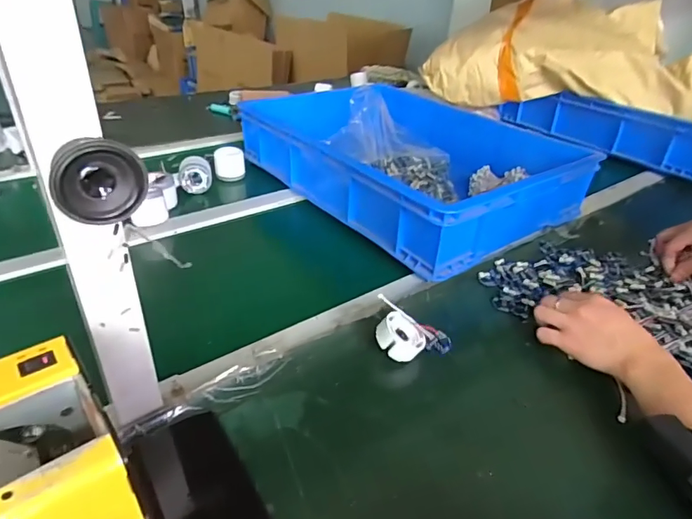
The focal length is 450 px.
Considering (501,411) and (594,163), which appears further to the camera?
(594,163)

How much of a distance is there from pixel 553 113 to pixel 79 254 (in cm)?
123.1

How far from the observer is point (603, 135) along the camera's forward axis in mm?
1134

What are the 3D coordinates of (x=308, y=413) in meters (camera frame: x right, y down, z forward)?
(-0.038, 0.155, 0.456)

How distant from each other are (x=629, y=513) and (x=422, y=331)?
25.1 cm

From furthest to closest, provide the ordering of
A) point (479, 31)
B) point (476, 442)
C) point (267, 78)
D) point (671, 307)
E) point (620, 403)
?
1. point (267, 78)
2. point (479, 31)
3. point (671, 307)
4. point (620, 403)
5. point (476, 442)

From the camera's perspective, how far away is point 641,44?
108.9cm

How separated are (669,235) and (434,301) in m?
0.390

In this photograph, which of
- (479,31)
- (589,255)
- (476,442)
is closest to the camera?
(476,442)

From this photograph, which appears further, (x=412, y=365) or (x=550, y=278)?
(x=550, y=278)

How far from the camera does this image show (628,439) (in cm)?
45.4

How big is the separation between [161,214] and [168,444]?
1.355 feet

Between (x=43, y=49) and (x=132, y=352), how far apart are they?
0.238 metres

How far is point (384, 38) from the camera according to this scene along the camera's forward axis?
87.43 inches

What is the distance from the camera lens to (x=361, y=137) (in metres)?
0.855

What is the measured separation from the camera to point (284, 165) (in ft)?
2.901

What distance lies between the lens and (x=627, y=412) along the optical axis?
47.7 centimetres

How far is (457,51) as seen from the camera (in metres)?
1.165

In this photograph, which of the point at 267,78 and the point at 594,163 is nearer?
the point at 594,163

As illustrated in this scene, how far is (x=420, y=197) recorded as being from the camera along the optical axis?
24.31 inches

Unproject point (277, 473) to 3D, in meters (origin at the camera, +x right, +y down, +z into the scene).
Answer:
(-0.061, 0.190, 0.403)

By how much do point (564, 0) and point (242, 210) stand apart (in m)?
1.015

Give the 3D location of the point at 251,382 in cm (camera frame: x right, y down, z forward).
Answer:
(-9.8, 12.8, 47.4)
